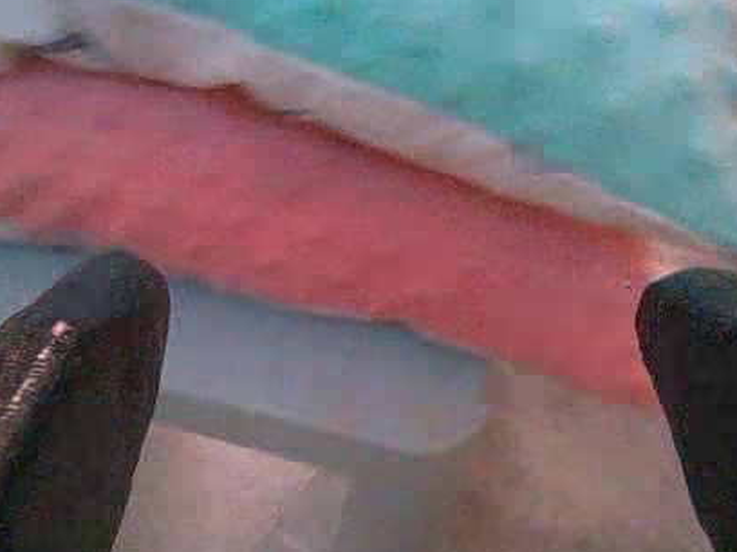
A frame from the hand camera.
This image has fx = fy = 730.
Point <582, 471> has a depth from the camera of sixty-two centimetres.
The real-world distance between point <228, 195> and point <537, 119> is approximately eleven centimetres.
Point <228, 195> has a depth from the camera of twenty-five centimetres.
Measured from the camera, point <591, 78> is eighteen centimetres away.
